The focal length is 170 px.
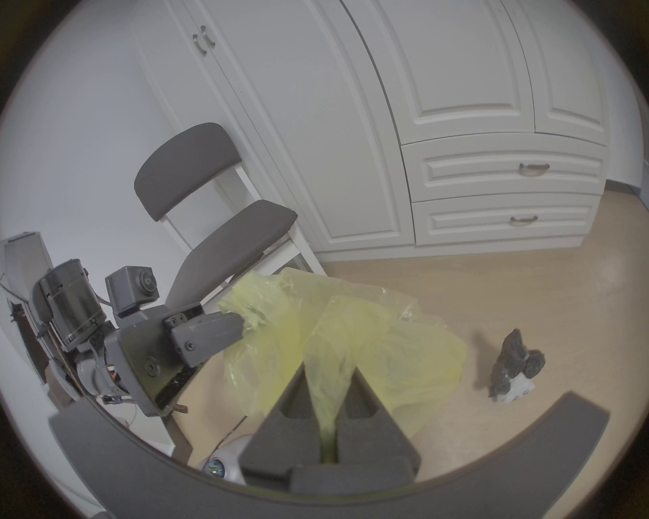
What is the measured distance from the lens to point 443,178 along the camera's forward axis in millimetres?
415

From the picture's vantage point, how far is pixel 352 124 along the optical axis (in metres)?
0.397

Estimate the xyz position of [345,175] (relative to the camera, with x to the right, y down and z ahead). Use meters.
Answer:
(0.066, -0.265, 0.517)

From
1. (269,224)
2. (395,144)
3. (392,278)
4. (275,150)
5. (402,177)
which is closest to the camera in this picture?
(269,224)

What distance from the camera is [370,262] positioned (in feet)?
2.514

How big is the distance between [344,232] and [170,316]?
2.138 feet

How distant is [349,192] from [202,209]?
84.0cm

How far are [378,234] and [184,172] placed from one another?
73.2 cm

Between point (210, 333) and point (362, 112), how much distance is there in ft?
1.746

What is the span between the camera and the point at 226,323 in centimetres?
10.0

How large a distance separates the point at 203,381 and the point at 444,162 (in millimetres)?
1271

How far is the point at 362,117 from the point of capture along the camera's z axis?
373mm

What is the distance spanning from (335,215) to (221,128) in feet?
1.723

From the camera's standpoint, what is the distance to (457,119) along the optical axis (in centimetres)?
29.0

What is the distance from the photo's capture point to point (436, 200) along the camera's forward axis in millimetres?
470

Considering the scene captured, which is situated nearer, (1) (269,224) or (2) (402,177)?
(1) (269,224)

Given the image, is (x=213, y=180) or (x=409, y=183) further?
(x=213, y=180)

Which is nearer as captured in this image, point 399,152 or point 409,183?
point 399,152

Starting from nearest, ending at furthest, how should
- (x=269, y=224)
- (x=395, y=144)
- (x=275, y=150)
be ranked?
(x=269, y=224), (x=395, y=144), (x=275, y=150)

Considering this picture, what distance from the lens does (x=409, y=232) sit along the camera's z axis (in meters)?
0.593

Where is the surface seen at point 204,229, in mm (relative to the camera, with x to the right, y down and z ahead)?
(-687, -175, 870)

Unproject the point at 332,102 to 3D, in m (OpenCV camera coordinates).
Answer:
(0.019, -0.412, 0.365)

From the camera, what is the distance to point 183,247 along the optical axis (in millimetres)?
555
